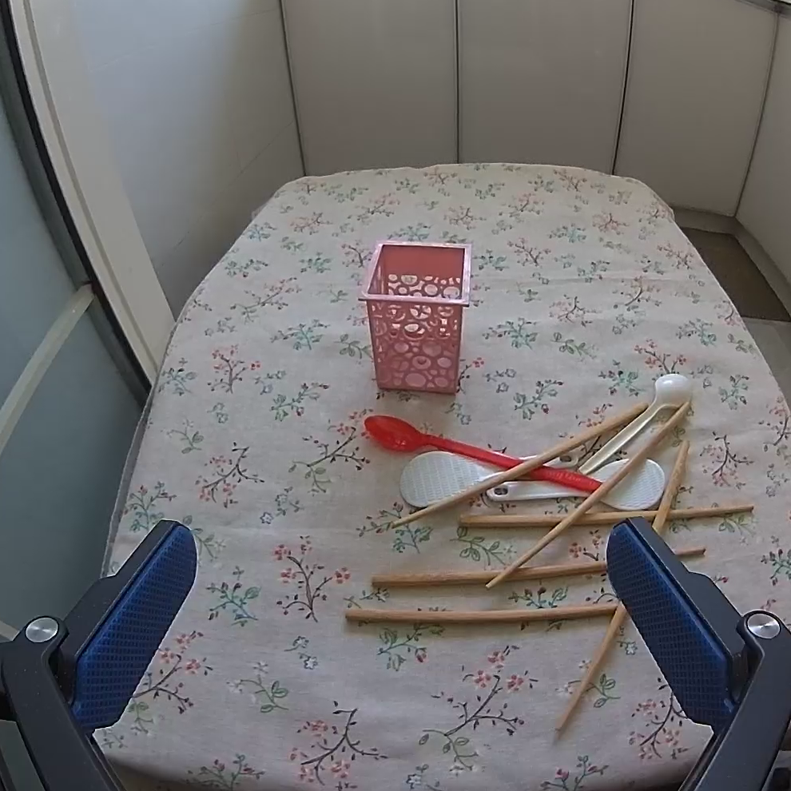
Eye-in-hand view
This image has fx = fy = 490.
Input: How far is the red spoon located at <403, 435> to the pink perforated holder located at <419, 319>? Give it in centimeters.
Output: Estimated: 8.9 centimeters.
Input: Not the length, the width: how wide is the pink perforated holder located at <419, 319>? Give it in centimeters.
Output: Maybe 7.2 centimeters.
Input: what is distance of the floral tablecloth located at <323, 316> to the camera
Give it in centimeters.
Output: That's 49.1 centimeters.
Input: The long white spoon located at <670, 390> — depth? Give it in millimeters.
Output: Approximately 396 millimeters.
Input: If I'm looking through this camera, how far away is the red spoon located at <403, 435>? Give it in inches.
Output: Depth: 14.9 inches.
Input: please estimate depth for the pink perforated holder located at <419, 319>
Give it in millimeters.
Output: The camera is 361 millimeters from the pink perforated holder located at <419, 319>.
